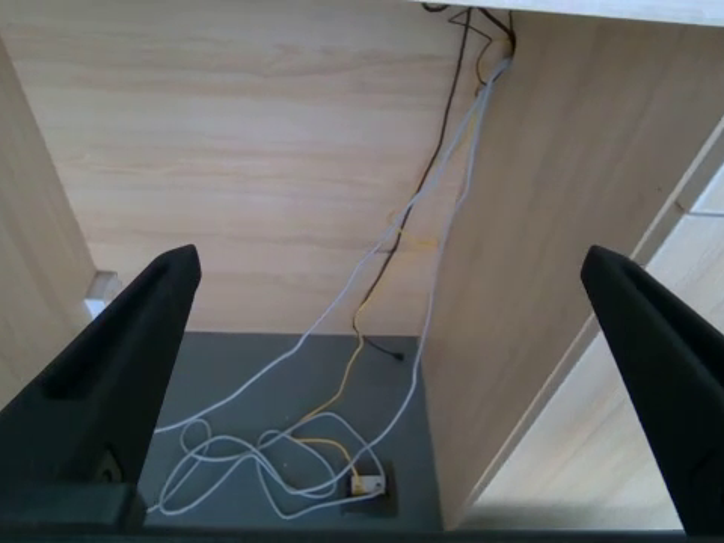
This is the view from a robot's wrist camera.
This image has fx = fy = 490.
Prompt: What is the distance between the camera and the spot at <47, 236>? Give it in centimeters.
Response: 87.4

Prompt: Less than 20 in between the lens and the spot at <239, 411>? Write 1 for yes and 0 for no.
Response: 0

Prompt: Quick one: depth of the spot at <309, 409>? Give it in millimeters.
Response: 1102

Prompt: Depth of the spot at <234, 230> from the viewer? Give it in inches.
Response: 39.5

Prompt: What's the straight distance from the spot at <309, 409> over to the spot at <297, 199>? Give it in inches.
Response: 18.0

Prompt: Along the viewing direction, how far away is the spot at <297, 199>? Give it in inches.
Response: 37.7

